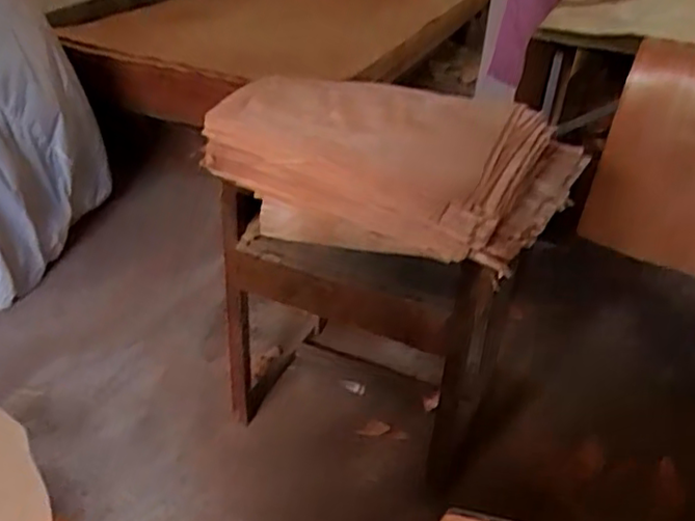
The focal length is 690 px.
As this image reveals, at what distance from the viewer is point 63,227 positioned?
2365 millimetres

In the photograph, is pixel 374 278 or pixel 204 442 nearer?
pixel 374 278

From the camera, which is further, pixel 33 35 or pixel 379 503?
pixel 33 35

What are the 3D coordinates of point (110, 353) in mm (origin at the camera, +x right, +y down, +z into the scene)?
(-738, 290, 2187)

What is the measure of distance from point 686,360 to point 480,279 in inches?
40.06

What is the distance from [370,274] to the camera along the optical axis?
4.279ft

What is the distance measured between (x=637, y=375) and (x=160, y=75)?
196.4 cm

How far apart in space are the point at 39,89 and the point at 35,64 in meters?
0.085

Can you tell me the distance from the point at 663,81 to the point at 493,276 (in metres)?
0.802

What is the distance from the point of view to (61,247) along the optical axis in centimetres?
228.8

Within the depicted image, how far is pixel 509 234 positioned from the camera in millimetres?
1147

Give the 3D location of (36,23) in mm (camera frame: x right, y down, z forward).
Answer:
(-1115, -853, 2525)

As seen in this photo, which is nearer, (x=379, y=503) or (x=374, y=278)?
(x=374, y=278)

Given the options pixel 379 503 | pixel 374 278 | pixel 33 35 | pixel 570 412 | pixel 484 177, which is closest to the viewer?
pixel 484 177

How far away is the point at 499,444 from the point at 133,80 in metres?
1.915

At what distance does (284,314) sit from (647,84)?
1.129m

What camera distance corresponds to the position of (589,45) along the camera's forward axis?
175.0 centimetres

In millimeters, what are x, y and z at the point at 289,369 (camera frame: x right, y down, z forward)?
(-164, 310, 1968)

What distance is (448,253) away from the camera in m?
1.161

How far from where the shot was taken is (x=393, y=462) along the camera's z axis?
5.467 feet

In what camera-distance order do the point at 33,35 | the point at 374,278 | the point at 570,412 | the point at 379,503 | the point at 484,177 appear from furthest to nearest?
the point at 33,35 → the point at 570,412 → the point at 379,503 → the point at 374,278 → the point at 484,177

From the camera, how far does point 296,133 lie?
132.3 centimetres

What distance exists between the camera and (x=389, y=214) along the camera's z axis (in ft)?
4.035
